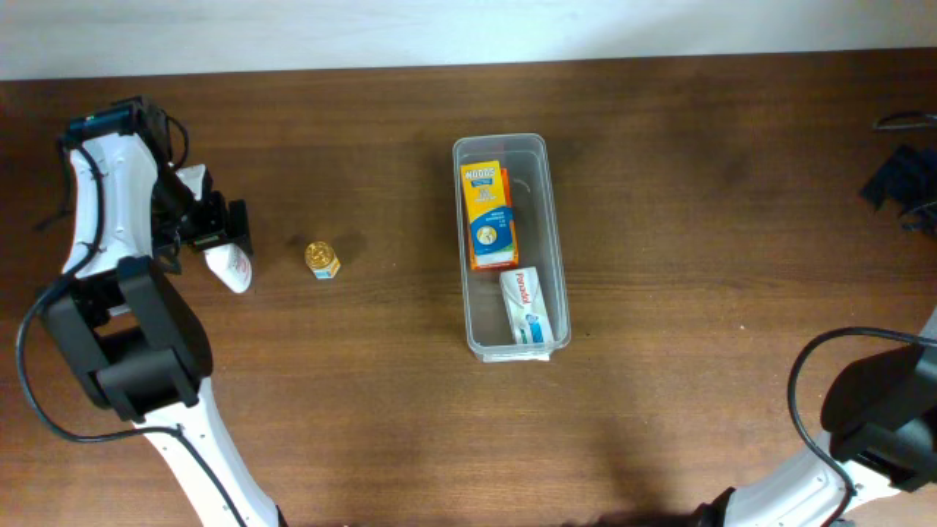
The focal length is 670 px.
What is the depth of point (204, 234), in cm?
81.2
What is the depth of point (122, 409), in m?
0.565
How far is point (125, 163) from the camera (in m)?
0.627
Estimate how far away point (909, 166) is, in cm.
68.0
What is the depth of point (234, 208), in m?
0.861
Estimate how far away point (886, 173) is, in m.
0.704
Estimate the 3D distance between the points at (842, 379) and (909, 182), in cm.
26.6
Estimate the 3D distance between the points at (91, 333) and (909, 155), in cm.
80.2
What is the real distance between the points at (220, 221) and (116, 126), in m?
0.186
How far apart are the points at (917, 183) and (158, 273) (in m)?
0.723
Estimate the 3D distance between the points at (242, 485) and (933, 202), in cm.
72.2
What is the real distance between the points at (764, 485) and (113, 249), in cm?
63.1
